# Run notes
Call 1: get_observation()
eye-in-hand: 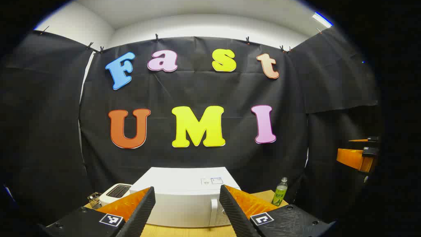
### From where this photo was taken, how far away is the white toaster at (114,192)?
365 mm

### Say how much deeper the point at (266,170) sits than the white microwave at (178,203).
483 mm

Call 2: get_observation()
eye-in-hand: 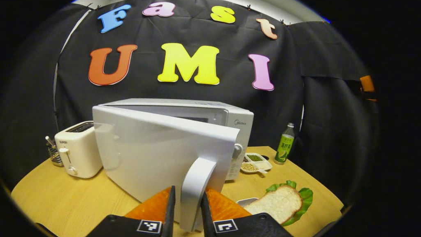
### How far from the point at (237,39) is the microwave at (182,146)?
940 mm

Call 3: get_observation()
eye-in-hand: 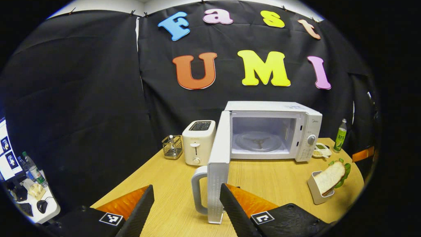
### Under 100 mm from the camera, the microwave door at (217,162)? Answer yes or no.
no

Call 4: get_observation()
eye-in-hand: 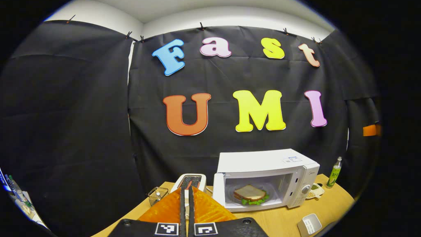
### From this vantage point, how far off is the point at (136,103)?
781 mm

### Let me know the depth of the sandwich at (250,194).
457 mm

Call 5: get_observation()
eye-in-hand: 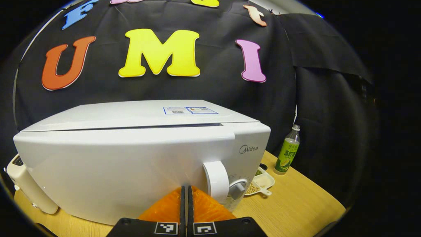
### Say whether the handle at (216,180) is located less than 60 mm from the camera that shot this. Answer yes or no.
no

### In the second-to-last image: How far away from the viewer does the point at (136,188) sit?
710 mm

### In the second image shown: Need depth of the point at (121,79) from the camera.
580 mm

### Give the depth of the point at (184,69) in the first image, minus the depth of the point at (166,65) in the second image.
221 mm

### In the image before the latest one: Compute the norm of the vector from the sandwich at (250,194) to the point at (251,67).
867 mm

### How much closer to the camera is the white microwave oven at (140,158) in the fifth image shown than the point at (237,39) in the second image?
651 mm

